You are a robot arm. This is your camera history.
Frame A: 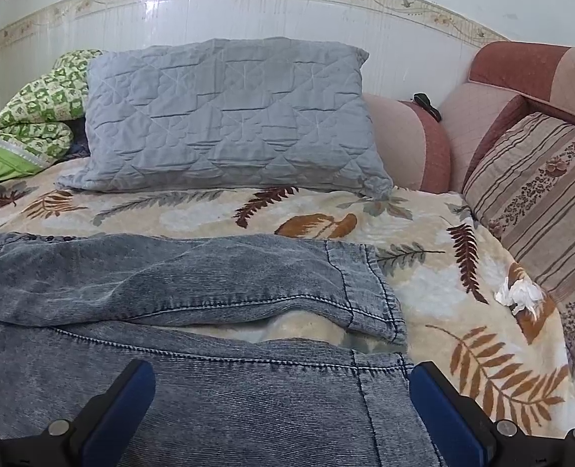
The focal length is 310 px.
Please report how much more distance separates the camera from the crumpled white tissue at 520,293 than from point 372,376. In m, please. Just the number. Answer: 0.10
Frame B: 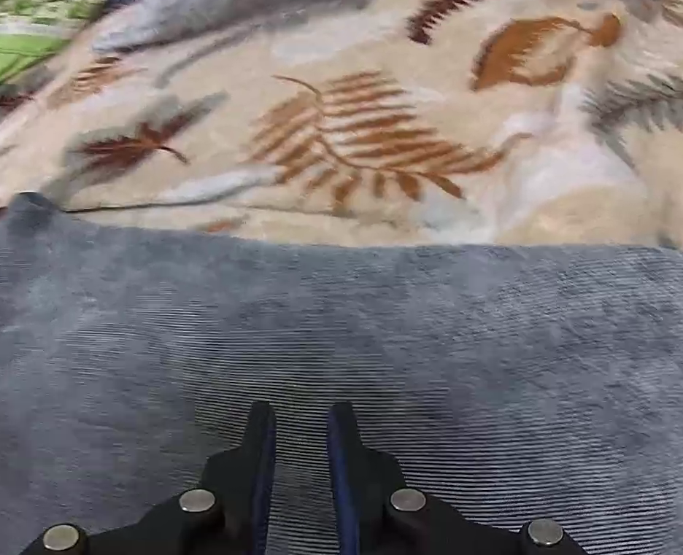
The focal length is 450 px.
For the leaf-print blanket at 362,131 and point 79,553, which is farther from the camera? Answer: leaf-print blanket at 362,131
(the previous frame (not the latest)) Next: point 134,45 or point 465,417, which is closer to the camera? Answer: point 465,417
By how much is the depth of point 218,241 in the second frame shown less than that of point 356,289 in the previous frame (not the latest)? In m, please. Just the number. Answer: 0.12
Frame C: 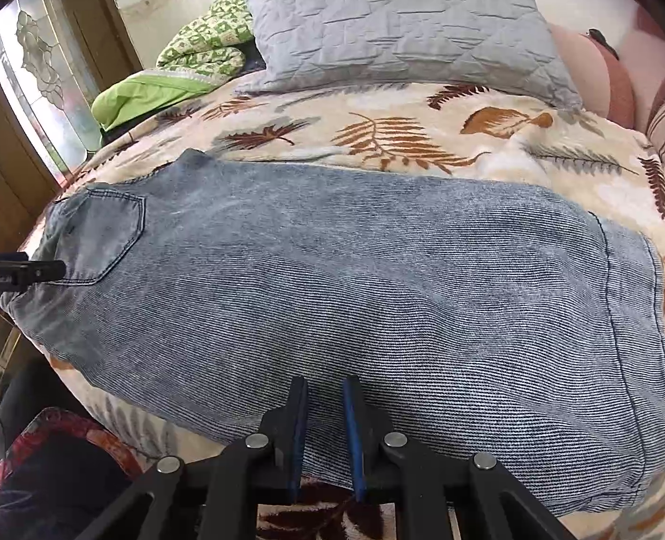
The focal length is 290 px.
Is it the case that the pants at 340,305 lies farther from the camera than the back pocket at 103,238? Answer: No
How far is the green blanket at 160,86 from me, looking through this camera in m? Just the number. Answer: 0.52
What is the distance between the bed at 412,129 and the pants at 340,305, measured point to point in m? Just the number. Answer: 0.25
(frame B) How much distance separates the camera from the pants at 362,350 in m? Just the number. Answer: 0.14
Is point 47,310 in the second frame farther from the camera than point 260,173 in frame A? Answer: No
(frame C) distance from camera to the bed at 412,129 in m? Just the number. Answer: 0.30
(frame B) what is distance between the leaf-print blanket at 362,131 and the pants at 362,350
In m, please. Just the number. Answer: 0.15
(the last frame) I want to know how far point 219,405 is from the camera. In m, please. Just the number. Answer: 0.12
